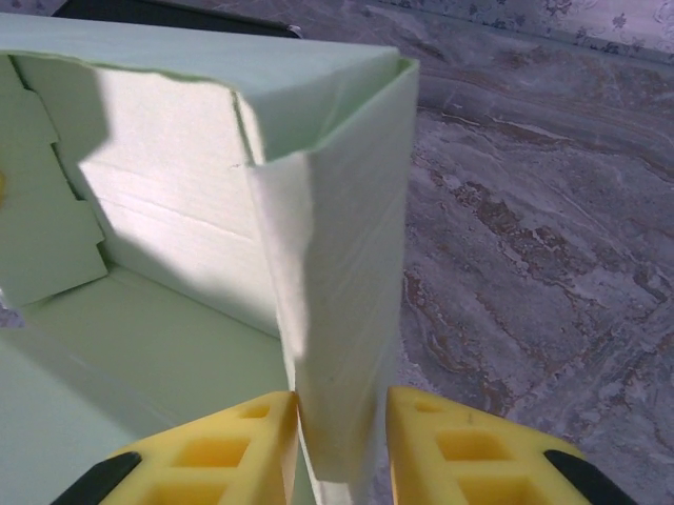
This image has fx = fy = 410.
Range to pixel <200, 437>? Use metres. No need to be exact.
The camera is 0.07 m from pixel <200, 437>.
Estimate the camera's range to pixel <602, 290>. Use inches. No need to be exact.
Estimated at 12 in.
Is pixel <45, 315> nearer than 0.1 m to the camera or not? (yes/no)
No
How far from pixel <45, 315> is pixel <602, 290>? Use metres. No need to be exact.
roughly 0.34 m
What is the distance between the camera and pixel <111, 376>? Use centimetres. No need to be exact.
Its depth is about 15 cm.
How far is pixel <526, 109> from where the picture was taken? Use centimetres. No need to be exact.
Depth: 38 cm.
